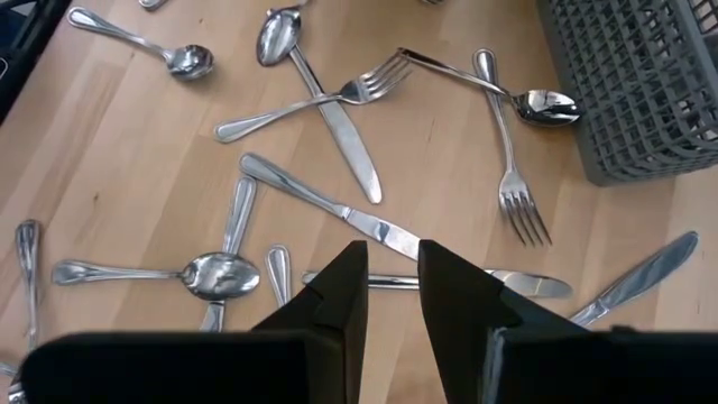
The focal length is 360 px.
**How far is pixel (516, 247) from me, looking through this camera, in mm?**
Roughly 307mm.

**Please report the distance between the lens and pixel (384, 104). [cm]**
Roughly 34.1cm.

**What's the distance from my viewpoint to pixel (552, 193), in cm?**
Roughly 31.7cm.

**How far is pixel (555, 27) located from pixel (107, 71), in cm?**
Roughly 43.5cm.

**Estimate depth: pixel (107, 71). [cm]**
Roughly 35.9cm.

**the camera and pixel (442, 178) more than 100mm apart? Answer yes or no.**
Yes.

